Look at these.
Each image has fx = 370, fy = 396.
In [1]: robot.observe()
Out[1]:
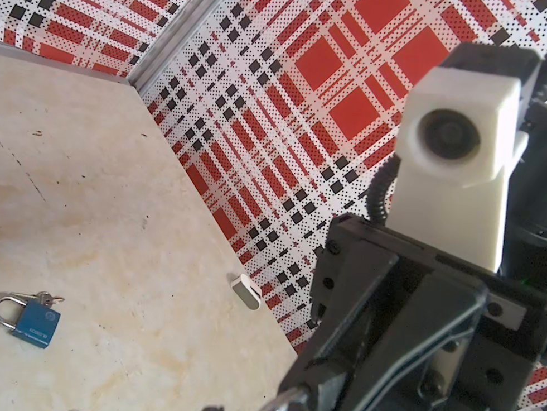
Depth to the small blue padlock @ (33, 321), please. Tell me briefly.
36.1 cm or so.

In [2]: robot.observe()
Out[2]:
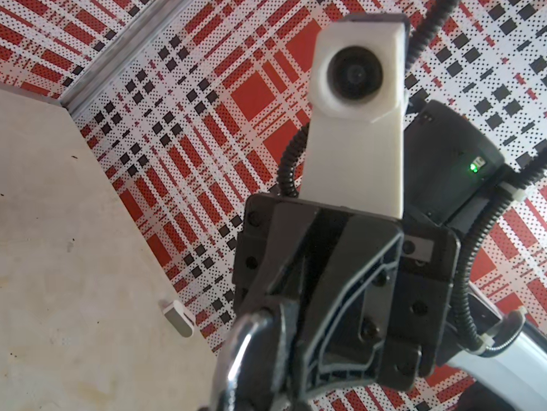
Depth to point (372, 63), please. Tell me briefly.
The camera is 14.5 cm from point (372, 63).

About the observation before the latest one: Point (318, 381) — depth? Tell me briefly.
About 11.4 cm.

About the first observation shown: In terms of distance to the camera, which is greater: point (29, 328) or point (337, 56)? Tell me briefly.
The more distant is point (337, 56).

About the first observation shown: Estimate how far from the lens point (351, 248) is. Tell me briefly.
Around 17.4 cm.

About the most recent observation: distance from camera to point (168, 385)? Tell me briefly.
Point (168, 385) sits about 56.5 cm away.

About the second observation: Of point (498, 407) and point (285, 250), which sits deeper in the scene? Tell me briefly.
Point (498, 407) is more distant.

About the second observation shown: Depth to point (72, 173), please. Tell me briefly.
The camera is 66.5 cm from point (72, 173).

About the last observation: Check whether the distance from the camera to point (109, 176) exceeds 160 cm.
Nope.

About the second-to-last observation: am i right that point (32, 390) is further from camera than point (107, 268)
Nope.

